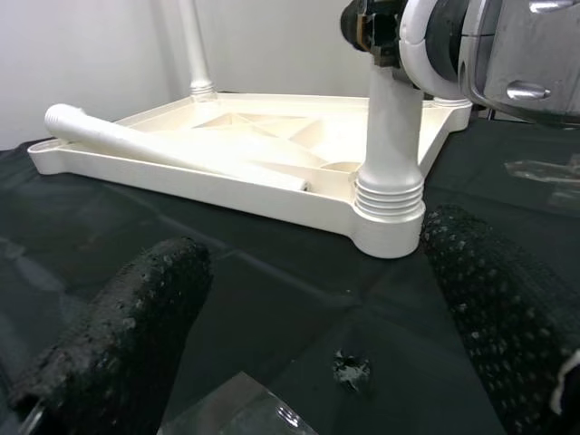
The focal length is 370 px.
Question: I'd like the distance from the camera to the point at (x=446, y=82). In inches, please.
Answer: 7.6 in

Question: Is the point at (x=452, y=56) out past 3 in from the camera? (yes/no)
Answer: yes

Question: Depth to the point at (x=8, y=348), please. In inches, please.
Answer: 9.8 in

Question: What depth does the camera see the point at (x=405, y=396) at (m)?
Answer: 0.188 m

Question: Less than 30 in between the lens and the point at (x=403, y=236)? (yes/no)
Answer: yes

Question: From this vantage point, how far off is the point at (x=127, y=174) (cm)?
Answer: 46.7 cm

